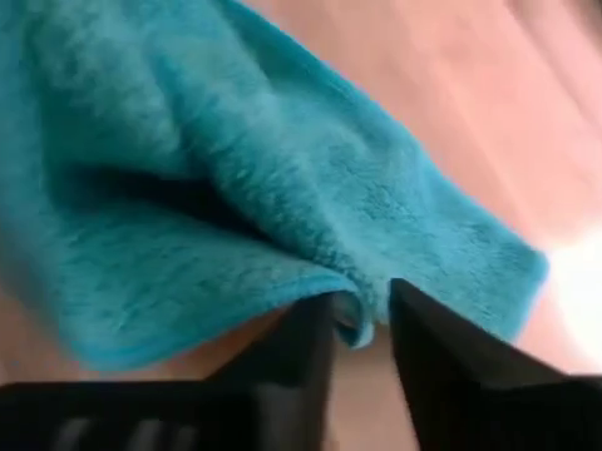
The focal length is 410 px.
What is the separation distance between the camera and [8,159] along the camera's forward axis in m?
0.135

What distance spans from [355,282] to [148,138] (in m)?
0.081

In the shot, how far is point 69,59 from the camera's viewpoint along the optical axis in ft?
0.445

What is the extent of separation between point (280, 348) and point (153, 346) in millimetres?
75

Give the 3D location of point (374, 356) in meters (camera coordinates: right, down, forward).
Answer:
(0.028, 0.050, 0.154)

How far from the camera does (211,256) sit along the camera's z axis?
132mm

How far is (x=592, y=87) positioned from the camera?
257 millimetres

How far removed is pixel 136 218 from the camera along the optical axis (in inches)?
5.41

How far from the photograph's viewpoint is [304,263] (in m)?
0.133

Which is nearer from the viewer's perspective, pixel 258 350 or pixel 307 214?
pixel 258 350

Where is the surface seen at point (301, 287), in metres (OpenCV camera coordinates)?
(0.000, 0.019, 0.126)

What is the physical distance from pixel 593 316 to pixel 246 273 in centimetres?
17.3

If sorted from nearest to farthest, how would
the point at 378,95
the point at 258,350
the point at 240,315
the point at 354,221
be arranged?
the point at 258,350, the point at 240,315, the point at 354,221, the point at 378,95

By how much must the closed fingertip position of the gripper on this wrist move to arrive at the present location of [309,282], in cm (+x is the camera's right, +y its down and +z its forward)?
(-1.5, -0.1, 1.9)

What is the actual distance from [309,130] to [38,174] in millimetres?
95

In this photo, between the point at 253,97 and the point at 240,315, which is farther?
the point at 253,97

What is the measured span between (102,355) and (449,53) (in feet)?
0.749

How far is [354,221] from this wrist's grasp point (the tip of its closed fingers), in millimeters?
50

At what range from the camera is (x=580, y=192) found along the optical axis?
8.54 inches

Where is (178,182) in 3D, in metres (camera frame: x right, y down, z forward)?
(-0.042, -0.015, 0.142)

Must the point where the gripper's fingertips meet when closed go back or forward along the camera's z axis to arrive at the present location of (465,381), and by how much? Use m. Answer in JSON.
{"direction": "back", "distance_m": 0.049}

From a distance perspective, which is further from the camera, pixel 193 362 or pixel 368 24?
pixel 368 24

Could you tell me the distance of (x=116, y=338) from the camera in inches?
4.98

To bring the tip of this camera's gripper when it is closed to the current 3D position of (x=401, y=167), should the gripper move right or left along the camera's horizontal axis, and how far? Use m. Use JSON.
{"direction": "right", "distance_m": 0.024}

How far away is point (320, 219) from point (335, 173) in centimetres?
2.9

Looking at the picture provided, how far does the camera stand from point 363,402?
0.147 m

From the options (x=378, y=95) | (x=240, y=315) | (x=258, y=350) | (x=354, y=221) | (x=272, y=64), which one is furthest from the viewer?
(x=378, y=95)
